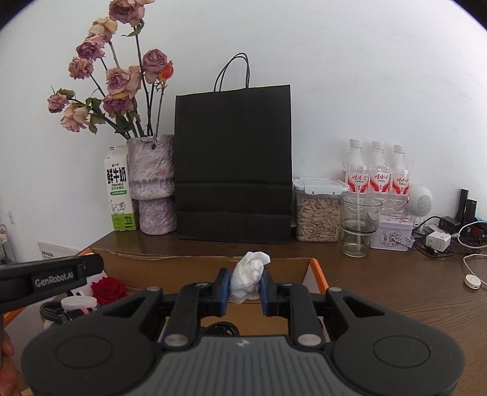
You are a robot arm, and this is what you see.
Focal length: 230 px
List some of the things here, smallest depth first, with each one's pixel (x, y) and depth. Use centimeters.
1. red rose: [108, 290]; 26.4 cm
2. cardboard box: [138, 272]; 29.8 cm
3. dried pink rose: [120, 81]; 32.9 cm
4. dried pink rose: [153, 61]; 33.8 cm
5. dried pink rose: [112, 105]; 36.0 cm
6. dried pink rose: [73, 119]; 36.0 cm
7. clear glass cup: [360, 215]; 39.1 cm
8. black paper bag: [232, 154]; 44.7 cm
9. plastic food container: [318, 207]; 44.9 cm
10. clear plastic bottle: [380, 179]; 46.0 cm
11. clear plastic bottle: [355, 174]; 46.3 cm
12. clear plastic bottle: [397, 202]; 46.6 cm
13. stone flower vase: [150, 159]; 46.8 cm
14. milk carton: [123, 216]; 55.5 cm

